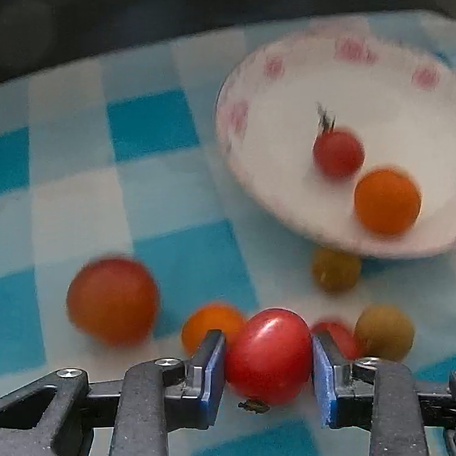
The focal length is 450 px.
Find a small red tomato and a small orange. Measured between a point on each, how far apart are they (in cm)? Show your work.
Small red tomato: at (271, 354), depth ≈ 13.8 cm
Small orange: at (385, 196), depth ≈ 22.7 cm
Gap in the image plane ≈ 8.2 cm
Depth gap = 22.7 − 13.8 = 8.9 cm
Total distance = √(gap in the image plane² + depth gap²) = √(8.2² + 8.9²) = 12.1 cm
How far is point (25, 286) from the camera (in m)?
0.217
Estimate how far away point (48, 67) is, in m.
0.296
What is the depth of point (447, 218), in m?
0.247
